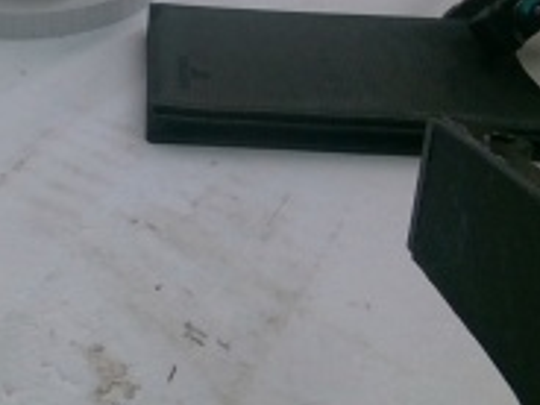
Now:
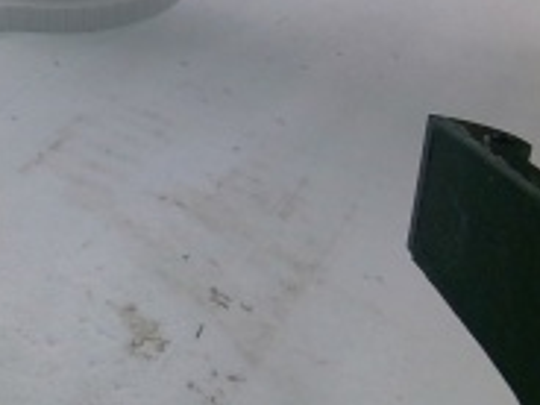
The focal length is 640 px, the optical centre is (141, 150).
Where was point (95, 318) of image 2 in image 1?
[58, 362]
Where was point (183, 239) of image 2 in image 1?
[155, 267]
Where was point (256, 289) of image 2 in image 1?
[235, 322]
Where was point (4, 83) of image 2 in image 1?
out of view
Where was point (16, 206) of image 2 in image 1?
out of view
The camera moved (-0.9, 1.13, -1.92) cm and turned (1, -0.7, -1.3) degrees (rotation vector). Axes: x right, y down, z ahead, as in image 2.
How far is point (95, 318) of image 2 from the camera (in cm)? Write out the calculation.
Same point in image 1: (58, 362)
Lens distortion: small
Corrected for the turn = (58, 362) rotated by (-1, 0.7, 1.3) degrees = (61, 372)
Parallax in y = 372 − 318 = 54 px
Pixels from centre = 372 − 150 = 222 px
Depth = (focal length × move down − pixels from centre × move ahead) ÷ parallax = (640 × 1.13 − 222 × (-1.92)) ÷ 54 = (723.2 − (-426.24)) ÷ 54 = 1149.44 ÷ 54 = 21.3 cm
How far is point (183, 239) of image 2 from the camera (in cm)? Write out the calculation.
Same point in image 1: (155, 267)
Lens distortion: small
Corrected for the turn = (155, 267) rotated by (-1, 0.7, 1.3) degrees = (160, 279)
Parallax in y = 279 − 239 = 40 px
Pixels from centre = 279 − 150 = 129 px
Depth = (focal length × move down − pixels from centre × move ahead) ÷ parallax = (640 × 1.13 − 129 × (-1.92)) ÷ 40 = (723.2 − (-247.68)) ÷ 40 = 970.88 ÷ 40 = 24.3 cm
